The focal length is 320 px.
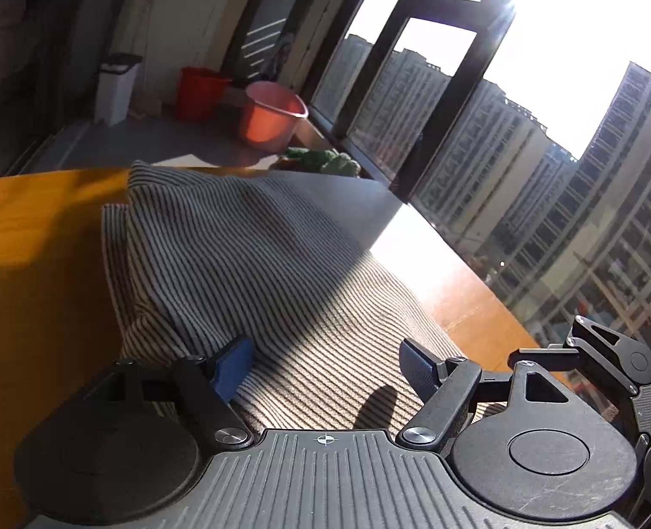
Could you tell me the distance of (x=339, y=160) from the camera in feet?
4.97

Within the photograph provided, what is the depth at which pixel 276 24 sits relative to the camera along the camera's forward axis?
169.0 centimetres

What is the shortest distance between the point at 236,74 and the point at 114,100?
91.2 centimetres

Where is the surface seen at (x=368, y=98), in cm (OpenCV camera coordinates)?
(23.5, -92.0, 160.4)

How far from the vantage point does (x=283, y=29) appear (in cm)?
172.8

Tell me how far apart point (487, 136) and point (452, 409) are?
50.05 inches

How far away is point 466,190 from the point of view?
1.17 m

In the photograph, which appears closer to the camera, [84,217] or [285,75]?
[84,217]

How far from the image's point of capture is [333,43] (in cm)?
183.5

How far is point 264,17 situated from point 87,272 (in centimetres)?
220.8

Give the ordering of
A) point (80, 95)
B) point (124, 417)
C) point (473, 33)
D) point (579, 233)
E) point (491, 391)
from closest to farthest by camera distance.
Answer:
point (124, 417), point (491, 391), point (579, 233), point (473, 33), point (80, 95)

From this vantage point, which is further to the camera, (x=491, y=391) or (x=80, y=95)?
(x=80, y=95)

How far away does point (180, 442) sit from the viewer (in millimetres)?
56

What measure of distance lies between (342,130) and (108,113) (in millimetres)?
1303

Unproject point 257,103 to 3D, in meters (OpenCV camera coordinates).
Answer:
(-0.369, -0.874, 1.568)

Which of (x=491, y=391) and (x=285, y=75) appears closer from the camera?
(x=491, y=391)

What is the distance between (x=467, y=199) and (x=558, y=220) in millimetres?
383

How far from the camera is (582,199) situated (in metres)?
0.81

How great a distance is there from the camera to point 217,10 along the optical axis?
1454mm

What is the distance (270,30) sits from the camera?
1706 millimetres

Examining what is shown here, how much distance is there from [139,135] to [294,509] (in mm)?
1745

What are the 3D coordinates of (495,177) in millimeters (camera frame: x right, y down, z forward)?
(639, -326, 1059)

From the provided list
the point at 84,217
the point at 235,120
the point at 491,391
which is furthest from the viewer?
the point at 235,120
